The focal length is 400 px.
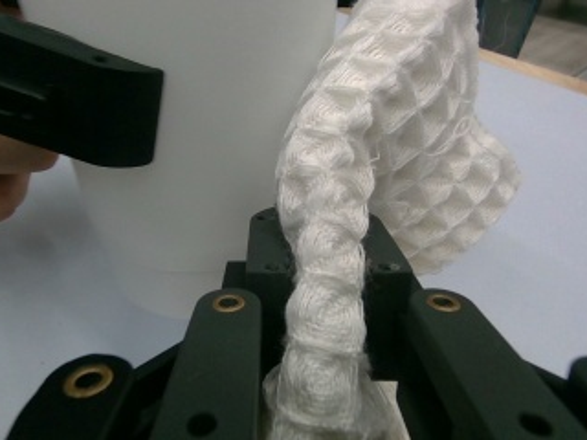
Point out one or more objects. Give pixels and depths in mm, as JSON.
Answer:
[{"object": "cloth", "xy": [369, 182], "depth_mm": 86}, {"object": "cup", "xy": [193, 138], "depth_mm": 119}]

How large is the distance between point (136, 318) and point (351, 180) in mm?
134

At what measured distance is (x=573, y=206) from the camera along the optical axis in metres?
0.24

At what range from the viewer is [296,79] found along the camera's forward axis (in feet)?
0.38

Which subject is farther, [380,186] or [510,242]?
[510,242]

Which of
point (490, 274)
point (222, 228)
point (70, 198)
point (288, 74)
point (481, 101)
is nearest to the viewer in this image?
point (288, 74)

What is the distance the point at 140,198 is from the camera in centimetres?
13.3

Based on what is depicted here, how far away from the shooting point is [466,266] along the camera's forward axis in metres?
0.20

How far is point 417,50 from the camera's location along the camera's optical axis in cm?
8.7

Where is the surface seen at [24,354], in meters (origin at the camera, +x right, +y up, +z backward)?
(-0.112, -0.056, -0.160)

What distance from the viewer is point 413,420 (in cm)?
7.7

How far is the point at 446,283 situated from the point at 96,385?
17.4 centimetres

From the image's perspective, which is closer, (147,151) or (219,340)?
(219,340)

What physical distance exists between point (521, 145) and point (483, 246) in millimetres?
119

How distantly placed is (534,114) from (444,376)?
33.1 cm

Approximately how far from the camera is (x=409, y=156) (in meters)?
0.10

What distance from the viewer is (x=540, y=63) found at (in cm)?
217.7

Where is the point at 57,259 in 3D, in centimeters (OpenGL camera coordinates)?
(-12.0, -2.0, -19.7)
